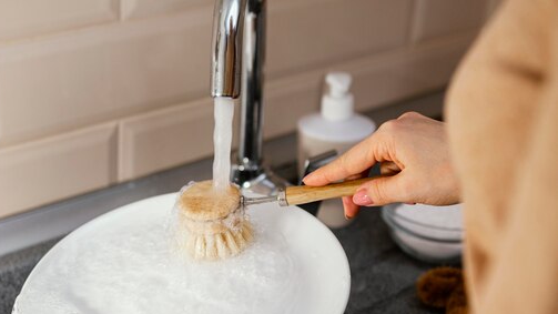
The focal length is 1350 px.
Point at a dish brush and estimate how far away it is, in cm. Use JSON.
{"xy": [230, 219], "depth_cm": 115.4}
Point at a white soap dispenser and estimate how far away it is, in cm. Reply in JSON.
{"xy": [332, 134], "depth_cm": 138.0}
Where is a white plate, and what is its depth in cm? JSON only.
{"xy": [183, 304], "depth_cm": 112.0}
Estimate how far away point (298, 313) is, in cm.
110.8
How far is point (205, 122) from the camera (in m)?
1.394
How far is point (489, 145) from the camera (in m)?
0.817
